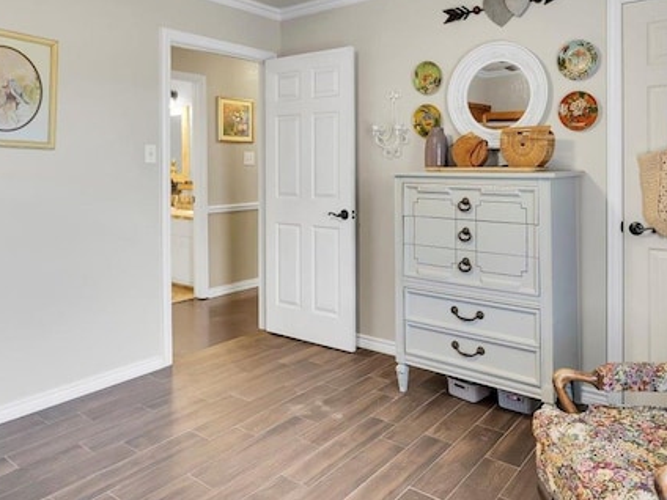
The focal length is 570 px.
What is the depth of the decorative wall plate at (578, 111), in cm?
298.8
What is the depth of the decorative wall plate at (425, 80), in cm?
355.9
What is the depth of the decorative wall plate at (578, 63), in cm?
298.4
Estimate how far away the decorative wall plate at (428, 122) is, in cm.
356.1
